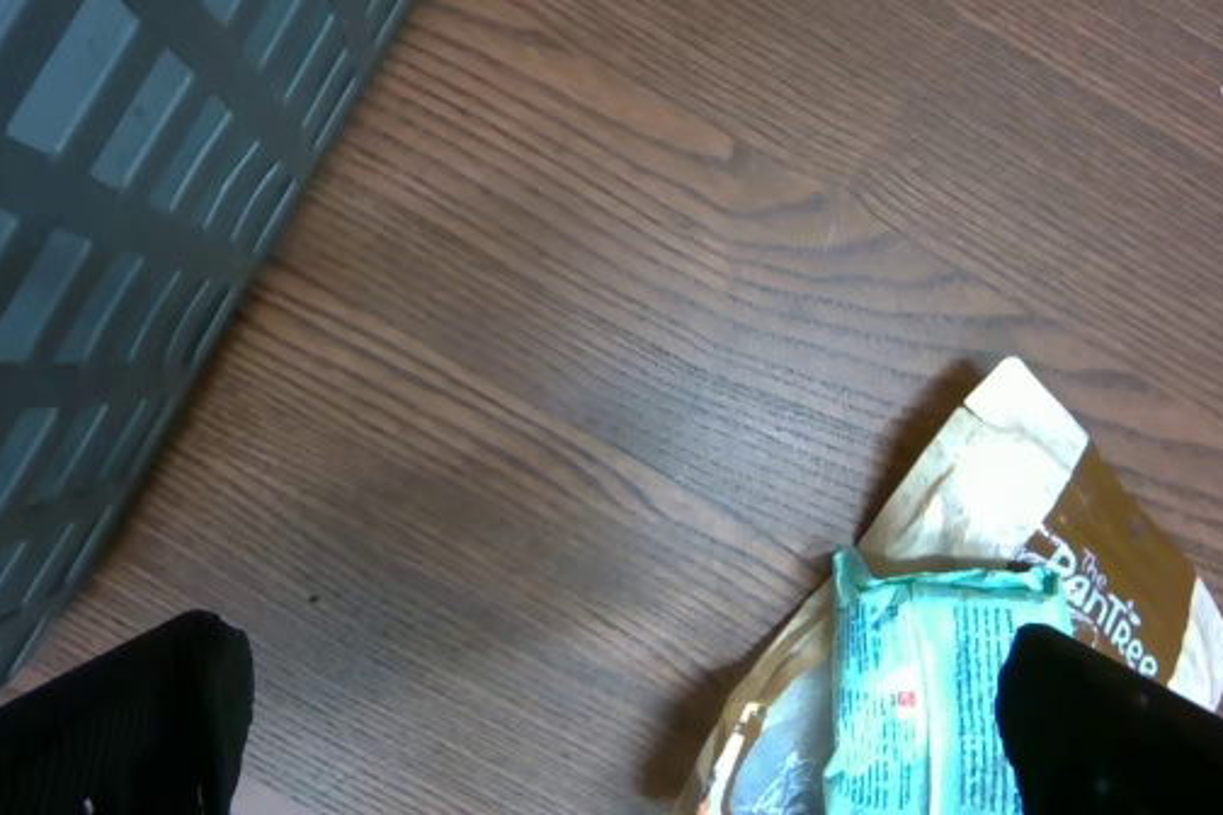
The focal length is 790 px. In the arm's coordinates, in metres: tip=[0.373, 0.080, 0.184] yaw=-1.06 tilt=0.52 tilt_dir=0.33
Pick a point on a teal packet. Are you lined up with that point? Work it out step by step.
Teal packet: at (925, 624)
Where the gripper would land: (563, 501)
Gap right in the image ≈ 0.114 m
Gap up in the image ≈ -0.035 m
Image right, in the arm's axes = (cos(yaw), sin(yaw)) = (cos(-1.06), sin(-1.06)) = (0.489, -0.872)
Image up, in the arm's axes = (-sin(yaw), cos(yaw)) = (0.872, 0.489)
Move = gap right × image right + gap up × image up = 0.114 × (0.489, -0.872) + (-0.035) × (0.872, 0.489) = (0.025, -0.117) m
Target = tip + move = (0.373, 0.080) + (0.025, -0.117) = (0.398, -0.037) m
Distance to move = √(0.025² + (-0.117)²) = 0.120 m
Lined up (within 0.02 m)? 0.120 ≥ 0.02, so no
